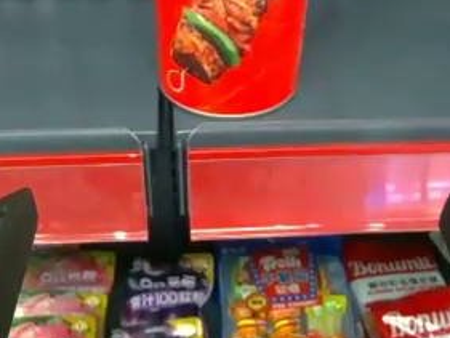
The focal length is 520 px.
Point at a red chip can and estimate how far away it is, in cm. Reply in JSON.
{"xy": [229, 23], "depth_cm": 19.6}
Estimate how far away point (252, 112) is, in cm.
22.4
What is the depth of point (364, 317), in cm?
61.2
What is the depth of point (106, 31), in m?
0.277
